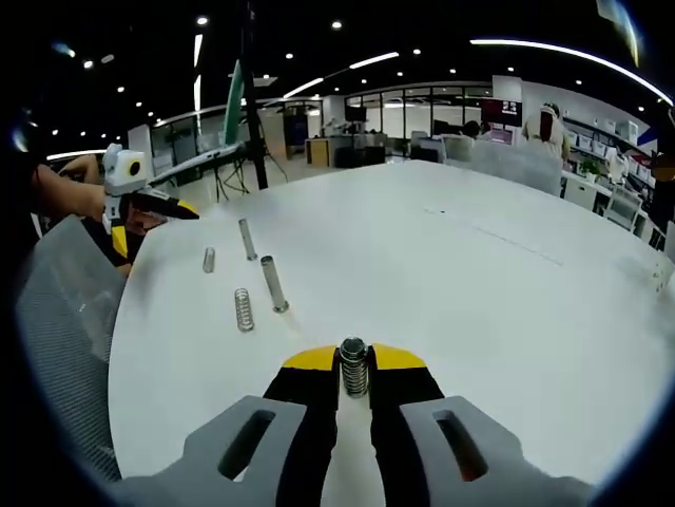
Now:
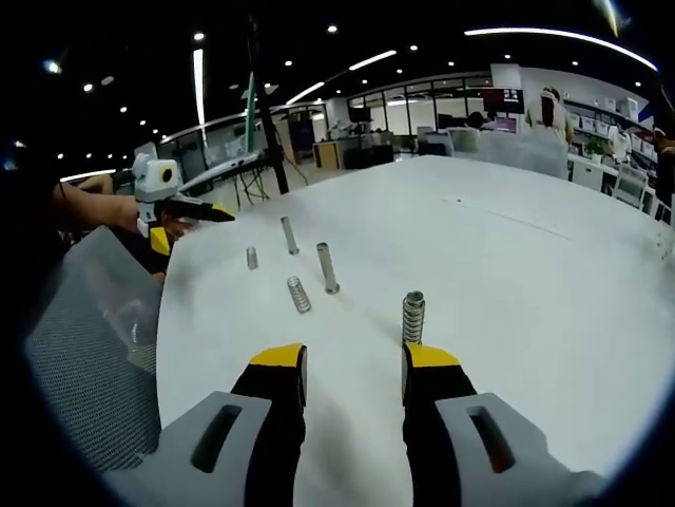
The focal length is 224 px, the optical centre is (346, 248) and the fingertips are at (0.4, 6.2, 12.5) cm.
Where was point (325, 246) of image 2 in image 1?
[270, 260]
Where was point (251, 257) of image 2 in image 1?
[209, 259]
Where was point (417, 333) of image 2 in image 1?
[360, 381]
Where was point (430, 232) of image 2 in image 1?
[406, 247]
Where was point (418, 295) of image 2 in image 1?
[357, 345]
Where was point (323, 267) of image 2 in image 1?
[268, 283]
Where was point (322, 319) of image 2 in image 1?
[263, 342]
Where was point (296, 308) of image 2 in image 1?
[238, 326]
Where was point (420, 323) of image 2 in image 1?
[362, 373]
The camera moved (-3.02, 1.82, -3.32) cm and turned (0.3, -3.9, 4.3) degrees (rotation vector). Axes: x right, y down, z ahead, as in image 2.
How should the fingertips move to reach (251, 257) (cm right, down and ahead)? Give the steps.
Same point in image 1: (209, 259)
Lens distortion: too large to triangulate
Depth ≈ 32.9 cm
Right of the camera ≈ -14.9 cm
Down from the camera ≈ 1.3 cm
Offset = (right, down, depth) - fingertips = (-14.9, 1.3, 32.9) - (0.4, 6.2, 12.5) = (-15.3, -4.9, 20.4) cm
Between the fingers? no
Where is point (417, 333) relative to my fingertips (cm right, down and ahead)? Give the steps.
Same point in image 1: (360, 381)
Lens distortion: too large to triangulate
Depth ≈ 15.4 cm
Right of the camera ≈ 5.3 cm
Down from the camera ≈ 6.4 cm
Offset = (right, down, depth) - fingertips = (5.3, 6.4, 15.4) - (0.4, 6.2, 12.5) = (4.9, 0.2, 2.9) cm
Between the fingers? no
